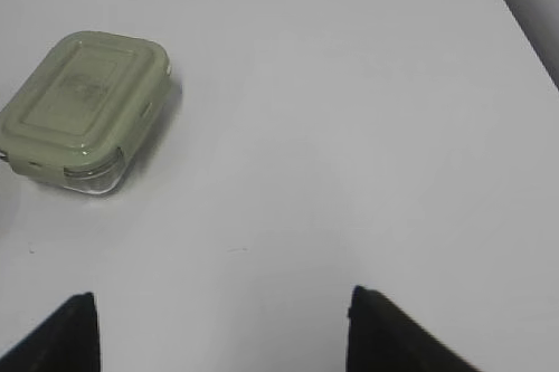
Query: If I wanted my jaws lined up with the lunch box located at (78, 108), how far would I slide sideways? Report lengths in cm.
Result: 9.8 cm to the left to line up with the lunch box located at (78, 108).
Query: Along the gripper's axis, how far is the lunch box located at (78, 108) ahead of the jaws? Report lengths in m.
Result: Estimated 0.299 m.
